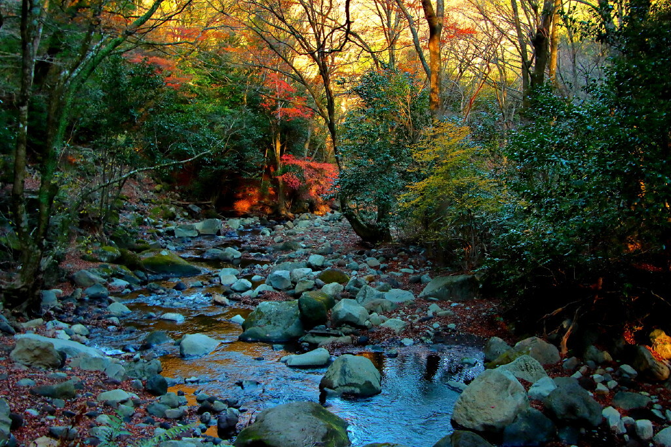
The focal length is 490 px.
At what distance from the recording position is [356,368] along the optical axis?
5.72m

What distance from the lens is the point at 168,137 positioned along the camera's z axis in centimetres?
1552

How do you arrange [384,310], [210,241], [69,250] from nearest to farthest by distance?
[384,310] → [69,250] → [210,241]

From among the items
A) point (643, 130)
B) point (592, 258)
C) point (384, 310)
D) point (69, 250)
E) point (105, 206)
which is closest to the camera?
point (643, 130)

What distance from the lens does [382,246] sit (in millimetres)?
13156

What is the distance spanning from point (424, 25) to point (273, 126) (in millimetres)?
7431

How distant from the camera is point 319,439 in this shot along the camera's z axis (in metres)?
4.23

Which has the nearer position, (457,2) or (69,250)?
(69,250)

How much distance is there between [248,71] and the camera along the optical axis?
20.0 meters

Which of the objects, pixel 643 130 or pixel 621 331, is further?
pixel 621 331

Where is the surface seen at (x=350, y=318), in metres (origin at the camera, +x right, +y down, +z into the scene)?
(0.25, 1.53, 7.87)

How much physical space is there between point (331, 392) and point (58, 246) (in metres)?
5.03

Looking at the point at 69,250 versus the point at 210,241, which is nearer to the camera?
the point at 69,250

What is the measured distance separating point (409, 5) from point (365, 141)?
14.8 feet

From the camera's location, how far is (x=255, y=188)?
73.5ft

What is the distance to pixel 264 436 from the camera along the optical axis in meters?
4.20

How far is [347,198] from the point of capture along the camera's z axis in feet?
43.1

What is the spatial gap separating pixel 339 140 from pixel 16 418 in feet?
36.4

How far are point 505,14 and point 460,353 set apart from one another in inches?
496

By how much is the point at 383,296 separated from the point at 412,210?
245 cm

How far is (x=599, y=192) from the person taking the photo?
17.3 feet

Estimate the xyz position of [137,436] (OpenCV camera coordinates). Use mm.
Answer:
(-1649, 1769, 4078)

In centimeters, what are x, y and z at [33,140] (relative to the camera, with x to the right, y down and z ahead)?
(-806, -221, 1309)
